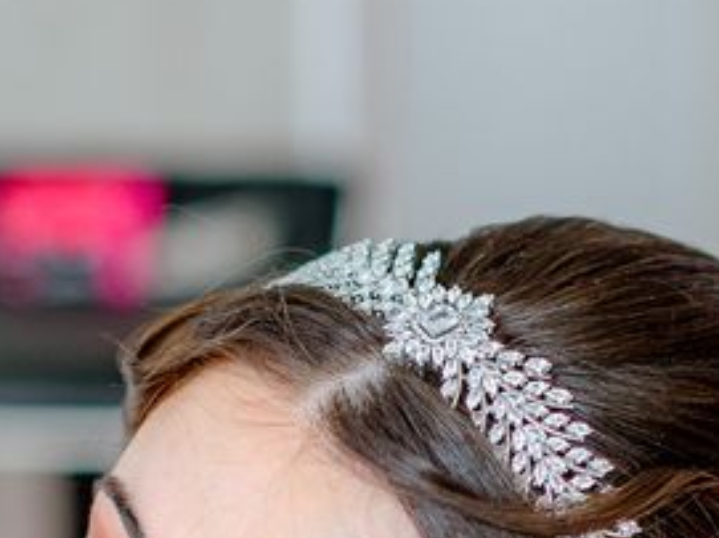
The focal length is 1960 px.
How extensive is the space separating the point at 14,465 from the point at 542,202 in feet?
4.48

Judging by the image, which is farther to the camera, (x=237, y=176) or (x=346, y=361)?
(x=237, y=176)

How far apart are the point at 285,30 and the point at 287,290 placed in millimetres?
1547

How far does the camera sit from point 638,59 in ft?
8.81

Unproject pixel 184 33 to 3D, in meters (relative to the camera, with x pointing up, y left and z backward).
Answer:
(0.27, 0.20, -2.27)

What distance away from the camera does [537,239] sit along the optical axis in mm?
828

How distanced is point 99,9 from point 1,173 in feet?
1.59

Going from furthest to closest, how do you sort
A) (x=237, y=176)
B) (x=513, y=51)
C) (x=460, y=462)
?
(x=513, y=51)
(x=237, y=176)
(x=460, y=462)

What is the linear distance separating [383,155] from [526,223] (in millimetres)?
1630

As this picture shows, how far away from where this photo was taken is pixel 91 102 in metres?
2.22

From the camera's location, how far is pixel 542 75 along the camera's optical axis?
271cm

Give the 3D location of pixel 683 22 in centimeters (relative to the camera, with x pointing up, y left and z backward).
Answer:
(33, -43, -264)

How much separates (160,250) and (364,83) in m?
0.78

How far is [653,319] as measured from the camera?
2.57ft

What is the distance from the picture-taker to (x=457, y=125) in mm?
2706

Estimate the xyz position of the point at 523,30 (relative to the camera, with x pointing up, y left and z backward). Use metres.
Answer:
(0.33, -0.22, -2.70)

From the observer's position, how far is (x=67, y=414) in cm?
150

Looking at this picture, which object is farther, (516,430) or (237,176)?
(237,176)

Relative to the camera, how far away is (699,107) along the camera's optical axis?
8.68ft

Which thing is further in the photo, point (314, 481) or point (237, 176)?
point (237, 176)

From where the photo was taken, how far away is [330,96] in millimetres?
2373

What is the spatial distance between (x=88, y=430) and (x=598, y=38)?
4.49ft

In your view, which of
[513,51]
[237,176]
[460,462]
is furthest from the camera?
[513,51]
